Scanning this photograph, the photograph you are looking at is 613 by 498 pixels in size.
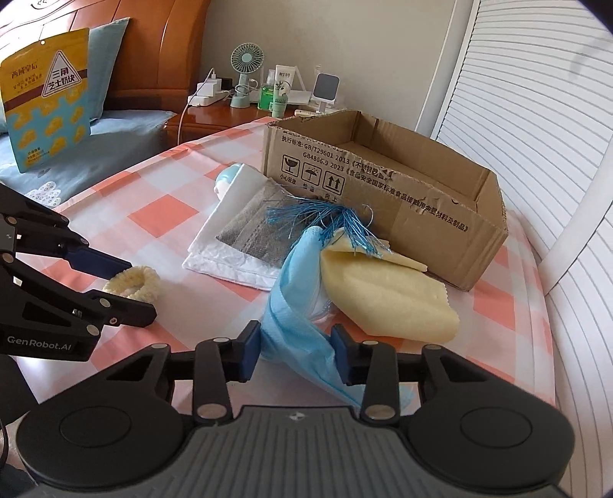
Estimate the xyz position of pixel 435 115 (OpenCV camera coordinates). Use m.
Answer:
(0.504, -0.536, 0.862)

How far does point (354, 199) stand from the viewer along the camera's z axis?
25.9cm

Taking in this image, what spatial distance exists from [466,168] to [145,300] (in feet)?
1.519

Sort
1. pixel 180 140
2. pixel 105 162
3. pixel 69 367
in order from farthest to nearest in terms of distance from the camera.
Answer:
pixel 180 140 → pixel 105 162 → pixel 69 367

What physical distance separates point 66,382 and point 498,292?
0.391 m

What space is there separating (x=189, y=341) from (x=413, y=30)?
1.096m

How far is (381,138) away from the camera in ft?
1.434

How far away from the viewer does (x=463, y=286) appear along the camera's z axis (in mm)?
240

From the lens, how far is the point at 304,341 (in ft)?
0.418

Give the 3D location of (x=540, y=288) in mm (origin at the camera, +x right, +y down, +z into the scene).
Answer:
(330, 36, 283)

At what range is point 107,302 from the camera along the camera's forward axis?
13.4 centimetres

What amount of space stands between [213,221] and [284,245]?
0.065 m

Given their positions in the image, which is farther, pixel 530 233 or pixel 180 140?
pixel 180 140

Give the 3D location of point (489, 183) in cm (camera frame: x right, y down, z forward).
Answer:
(29.5, -12.1, 35.7)

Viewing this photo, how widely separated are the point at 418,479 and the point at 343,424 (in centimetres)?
2.1

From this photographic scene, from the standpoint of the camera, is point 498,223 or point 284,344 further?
point 498,223

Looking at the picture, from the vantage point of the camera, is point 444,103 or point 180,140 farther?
point 444,103

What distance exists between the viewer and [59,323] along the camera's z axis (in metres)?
0.092

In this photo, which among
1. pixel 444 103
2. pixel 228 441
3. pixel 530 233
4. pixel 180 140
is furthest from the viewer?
pixel 444 103

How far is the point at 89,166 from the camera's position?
1.552ft

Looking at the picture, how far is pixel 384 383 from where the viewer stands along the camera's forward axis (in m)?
0.069

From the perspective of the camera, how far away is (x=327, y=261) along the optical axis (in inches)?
7.61

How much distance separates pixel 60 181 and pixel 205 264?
497 mm
